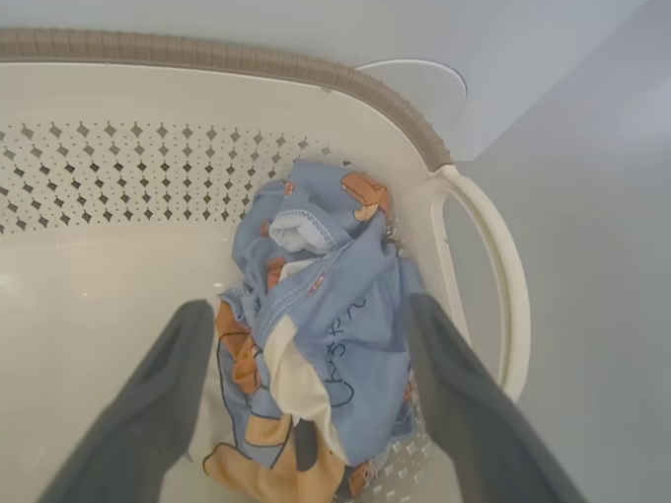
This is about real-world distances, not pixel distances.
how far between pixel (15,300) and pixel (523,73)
35 cm

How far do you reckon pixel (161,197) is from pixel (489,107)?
22 cm

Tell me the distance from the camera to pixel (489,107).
31 cm

